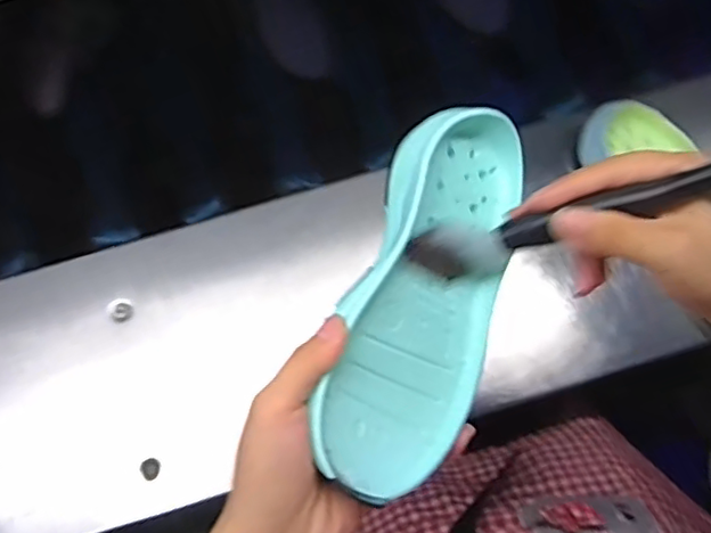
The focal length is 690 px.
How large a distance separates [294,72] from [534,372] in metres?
0.392

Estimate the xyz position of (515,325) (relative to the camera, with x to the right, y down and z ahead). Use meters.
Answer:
(0.138, 0.051, 0.591)

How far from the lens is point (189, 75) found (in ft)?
2.356

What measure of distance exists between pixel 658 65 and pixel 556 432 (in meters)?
0.407

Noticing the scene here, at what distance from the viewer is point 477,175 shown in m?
0.395

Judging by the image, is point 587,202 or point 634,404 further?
point 634,404

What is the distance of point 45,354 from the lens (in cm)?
60.7

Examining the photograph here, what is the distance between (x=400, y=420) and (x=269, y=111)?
18.62 inches

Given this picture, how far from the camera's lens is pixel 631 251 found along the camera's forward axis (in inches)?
12.30

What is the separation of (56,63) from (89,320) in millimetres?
268

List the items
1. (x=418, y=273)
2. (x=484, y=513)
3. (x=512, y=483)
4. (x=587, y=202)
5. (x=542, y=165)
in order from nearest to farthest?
(x=587, y=202), (x=418, y=273), (x=484, y=513), (x=512, y=483), (x=542, y=165)

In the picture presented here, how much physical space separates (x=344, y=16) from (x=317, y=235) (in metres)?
0.256

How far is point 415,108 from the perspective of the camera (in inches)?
29.63

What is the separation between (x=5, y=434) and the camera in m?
0.580

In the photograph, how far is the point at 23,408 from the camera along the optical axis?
58.7 centimetres

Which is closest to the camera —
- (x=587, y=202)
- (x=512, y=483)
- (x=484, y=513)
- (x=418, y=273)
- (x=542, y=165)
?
(x=587, y=202)

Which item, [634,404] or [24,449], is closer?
[24,449]

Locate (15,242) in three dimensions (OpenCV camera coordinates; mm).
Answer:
(-357, -26, 719)

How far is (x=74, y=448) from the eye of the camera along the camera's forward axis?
1.880ft

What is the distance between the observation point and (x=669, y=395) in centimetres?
67.6

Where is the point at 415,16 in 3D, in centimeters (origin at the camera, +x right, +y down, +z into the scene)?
(6.5, -27.2, 74.5)

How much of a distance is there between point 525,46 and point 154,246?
1.496 feet

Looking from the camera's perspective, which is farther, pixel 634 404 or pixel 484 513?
pixel 634 404
